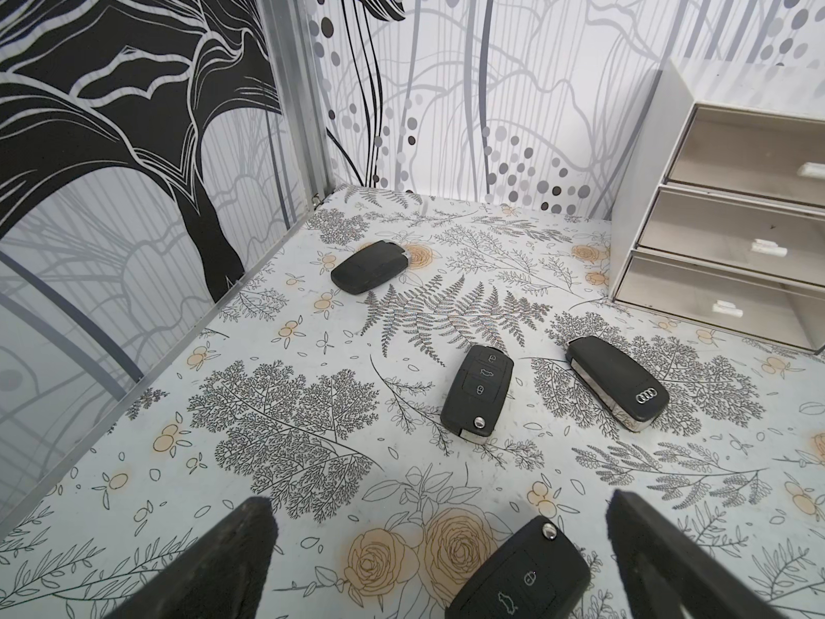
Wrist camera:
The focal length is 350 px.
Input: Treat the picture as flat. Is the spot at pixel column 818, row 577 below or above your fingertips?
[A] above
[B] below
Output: [B] below
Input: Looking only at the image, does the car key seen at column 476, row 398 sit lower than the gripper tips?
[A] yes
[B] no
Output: [B] no
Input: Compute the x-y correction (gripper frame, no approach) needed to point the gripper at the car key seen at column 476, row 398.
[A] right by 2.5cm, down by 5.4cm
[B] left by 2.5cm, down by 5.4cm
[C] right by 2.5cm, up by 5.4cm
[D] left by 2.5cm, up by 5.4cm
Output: [A] right by 2.5cm, down by 5.4cm
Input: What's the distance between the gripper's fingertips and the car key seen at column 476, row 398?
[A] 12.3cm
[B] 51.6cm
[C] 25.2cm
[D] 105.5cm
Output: [A] 12.3cm
